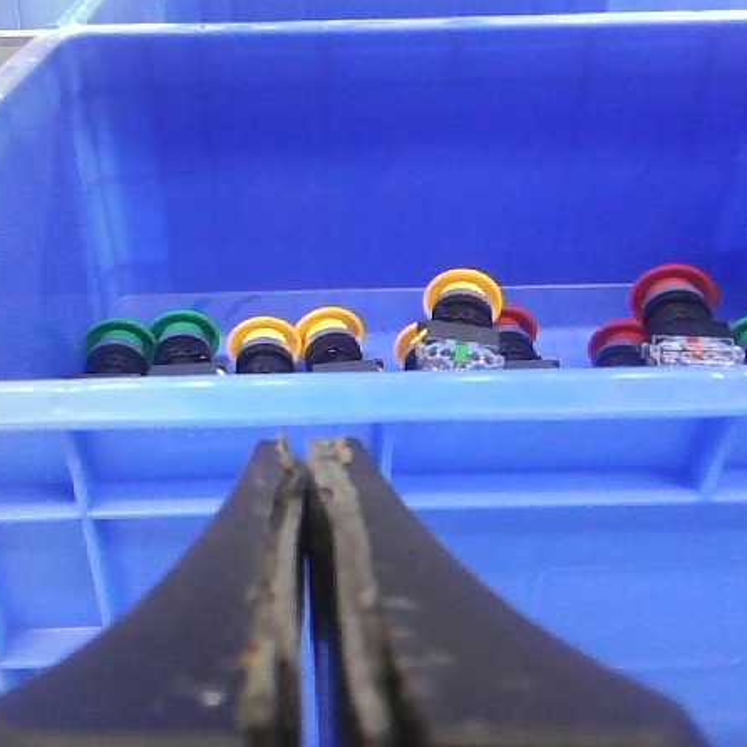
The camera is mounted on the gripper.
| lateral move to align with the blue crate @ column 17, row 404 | left by 2 in |
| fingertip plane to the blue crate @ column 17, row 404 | 2 in |
